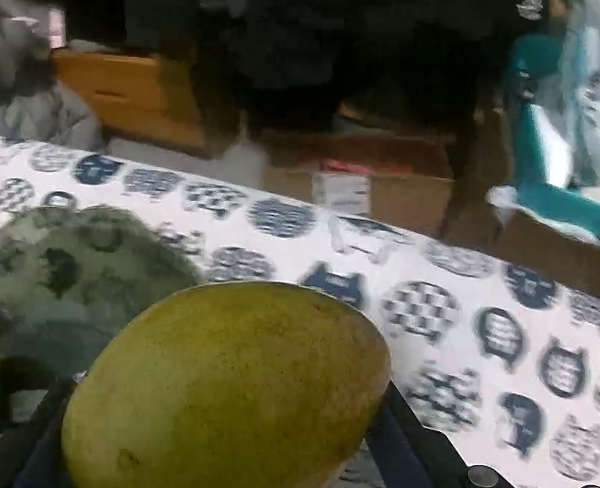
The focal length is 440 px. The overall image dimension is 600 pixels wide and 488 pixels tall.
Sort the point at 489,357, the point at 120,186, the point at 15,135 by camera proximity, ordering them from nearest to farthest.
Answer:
the point at 489,357 < the point at 120,186 < the point at 15,135

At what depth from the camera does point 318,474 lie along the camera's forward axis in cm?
8.3

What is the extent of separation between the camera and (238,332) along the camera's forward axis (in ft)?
0.27

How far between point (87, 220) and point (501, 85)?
44.3 centimetres

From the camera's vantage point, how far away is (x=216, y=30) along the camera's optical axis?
47.9 cm

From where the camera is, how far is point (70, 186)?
291 mm

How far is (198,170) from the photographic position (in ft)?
2.65

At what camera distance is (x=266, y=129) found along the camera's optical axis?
74.1 cm

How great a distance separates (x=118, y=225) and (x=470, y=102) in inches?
19.56

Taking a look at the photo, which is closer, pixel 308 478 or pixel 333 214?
pixel 308 478

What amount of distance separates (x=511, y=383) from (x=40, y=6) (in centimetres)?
94.6

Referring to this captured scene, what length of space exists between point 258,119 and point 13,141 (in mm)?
503

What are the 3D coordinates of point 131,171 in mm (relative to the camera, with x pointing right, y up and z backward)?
(-119, 54, -295)

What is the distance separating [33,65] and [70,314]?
0.68m

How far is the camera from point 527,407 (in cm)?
20.8

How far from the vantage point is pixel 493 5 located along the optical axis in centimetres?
37.2

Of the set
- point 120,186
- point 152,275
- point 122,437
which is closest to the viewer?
point 122,437

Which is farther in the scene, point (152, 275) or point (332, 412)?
point (152, 275)

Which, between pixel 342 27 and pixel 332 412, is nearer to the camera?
pixel 332 412

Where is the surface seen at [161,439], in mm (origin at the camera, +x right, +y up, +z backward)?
(-24, -35, -71)

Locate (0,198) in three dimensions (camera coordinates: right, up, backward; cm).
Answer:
(-24.0, 4.1, -29.4)

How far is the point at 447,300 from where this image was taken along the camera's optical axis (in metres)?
0.23

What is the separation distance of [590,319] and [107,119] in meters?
0.85
